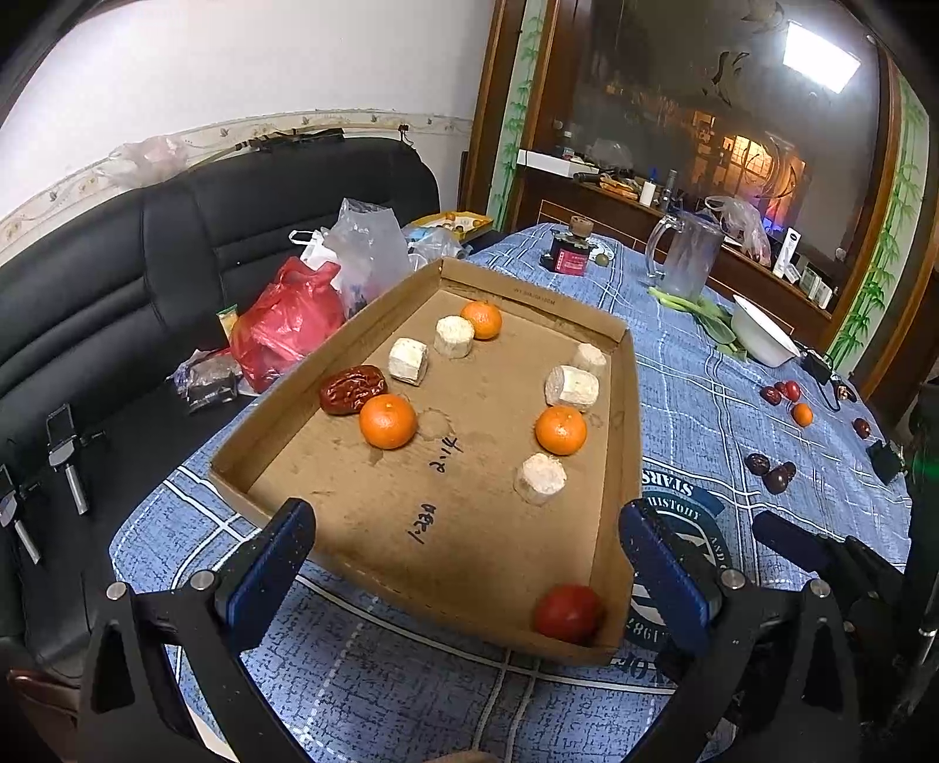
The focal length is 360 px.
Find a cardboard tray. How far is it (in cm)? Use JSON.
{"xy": [477, 570], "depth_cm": 16.8}
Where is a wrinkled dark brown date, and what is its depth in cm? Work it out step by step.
Pixel: (344, 393)
Opposite edges: (320, 405), (383, 376)
Apparent span = √((383 − 320)² + (405 − 376)²) = 69 px
True span ≈ 4.4 cm
Distance = focal length × true span / apparent span = 360 × 4.4 / 69 = 23.0 cm
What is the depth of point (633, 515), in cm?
9.8
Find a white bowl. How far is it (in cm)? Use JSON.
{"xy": [757, 332], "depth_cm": 39.5}
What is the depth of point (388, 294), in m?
0.279
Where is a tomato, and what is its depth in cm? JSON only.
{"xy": [568, 613], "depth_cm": 13.6}
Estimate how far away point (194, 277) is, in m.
0.672
